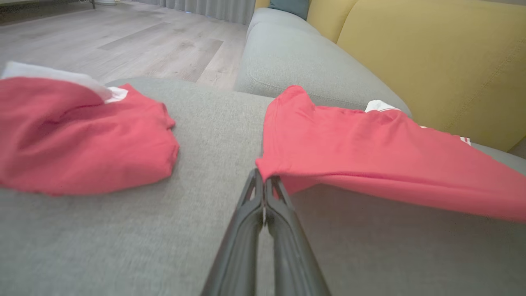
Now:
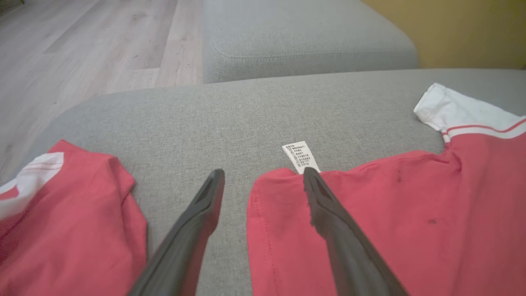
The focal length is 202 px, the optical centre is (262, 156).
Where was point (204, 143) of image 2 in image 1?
[231, 118]
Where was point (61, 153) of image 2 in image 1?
[126, 91]
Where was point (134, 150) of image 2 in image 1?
[177, 108]
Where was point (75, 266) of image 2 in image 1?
[135, 135]
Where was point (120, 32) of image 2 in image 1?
[167, 52]
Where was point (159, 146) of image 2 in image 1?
[197, 111]
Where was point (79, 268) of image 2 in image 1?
[138, 138]
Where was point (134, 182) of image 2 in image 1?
[174, 124]
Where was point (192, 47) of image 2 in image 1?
[224, 79]
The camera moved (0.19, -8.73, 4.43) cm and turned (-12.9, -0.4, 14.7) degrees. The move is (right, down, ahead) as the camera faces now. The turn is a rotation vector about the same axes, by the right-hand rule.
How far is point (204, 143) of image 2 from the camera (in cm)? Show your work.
Match in image 1: (231, 118)
Lens distortion: small
With the camera's turn undone = (231, 118) rotated by (12.9, 0.4, -14.7) degrees = (215, 78)
Disparity in y = 78 - 143 = -65 px
Pixels from centre = 78 - 156 = -78 px
Depth = (focal length × move down - pixels from centre × move ahead) / disparity = (202 × (-8.73) - (-78) × 4.43) / (-65) = (-1763.46 - (-345.54)) / (-65) = -1417.92 / (-65) = 21.8 cm
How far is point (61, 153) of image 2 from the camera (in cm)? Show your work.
Match in image 1: (126, 91)
Lens distortion: too large to triangulate
Estimated depth ≈ 18.6 cm
